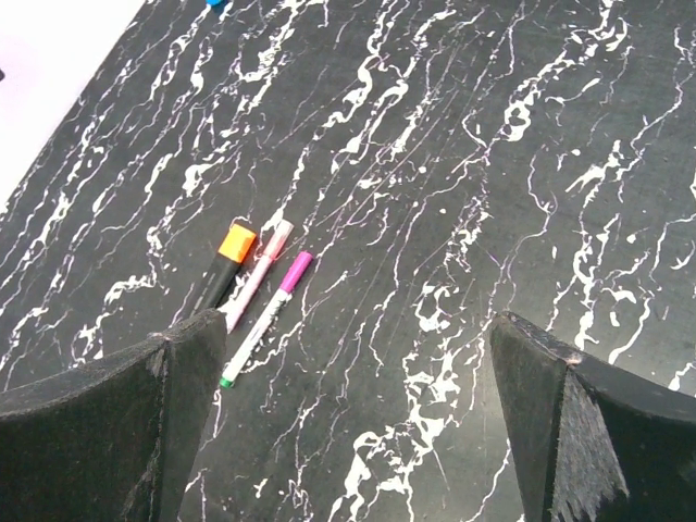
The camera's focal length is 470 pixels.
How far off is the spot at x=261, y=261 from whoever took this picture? 17.9 in
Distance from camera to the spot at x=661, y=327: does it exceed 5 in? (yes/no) yes
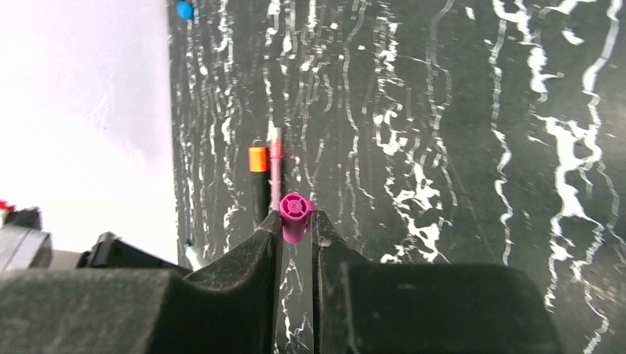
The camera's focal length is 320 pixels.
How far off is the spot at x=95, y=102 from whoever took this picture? 25.2 in
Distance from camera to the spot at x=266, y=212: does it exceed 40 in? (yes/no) no
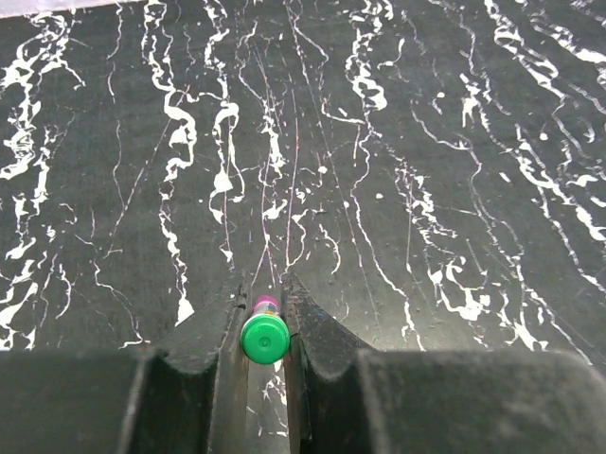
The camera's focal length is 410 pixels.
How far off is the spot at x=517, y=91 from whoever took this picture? 14.9 in
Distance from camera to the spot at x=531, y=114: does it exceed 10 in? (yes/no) yes
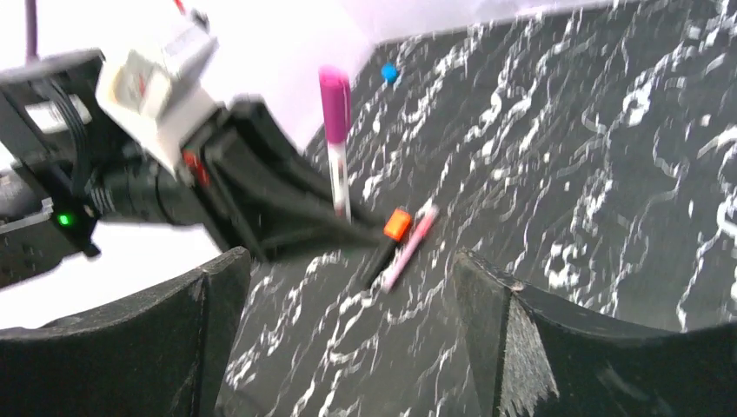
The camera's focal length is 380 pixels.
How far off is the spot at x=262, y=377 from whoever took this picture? 19.5 in
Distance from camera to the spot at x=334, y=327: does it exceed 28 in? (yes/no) no
